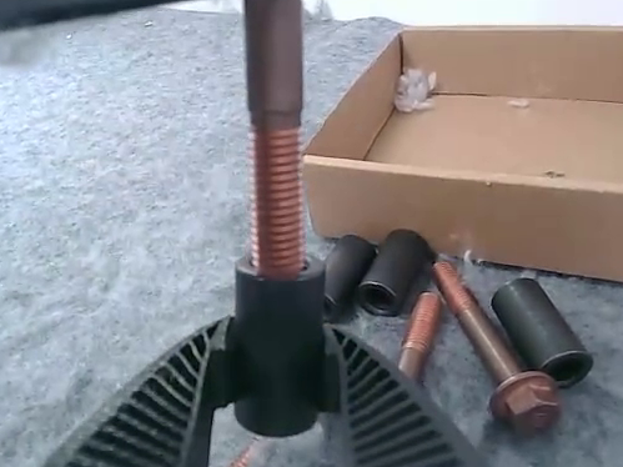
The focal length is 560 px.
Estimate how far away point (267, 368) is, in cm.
11.6
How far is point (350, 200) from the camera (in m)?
0.230
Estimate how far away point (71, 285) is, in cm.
25.9
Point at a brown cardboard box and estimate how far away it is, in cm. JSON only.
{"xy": [564, 184], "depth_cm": 18.8}
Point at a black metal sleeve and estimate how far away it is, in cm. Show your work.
Location: (539, 332)
Edge pixels: (517, 351), (563, 317)
Size in pixels = sqrt((563 - 517)**2 + (351 - 317)**2) = 57 px
Physical size ~ 1.9 cm
Distance from the camera = focal length * physical size / size in pixels = 560 * 1.9 / 57 = 18.7 cm
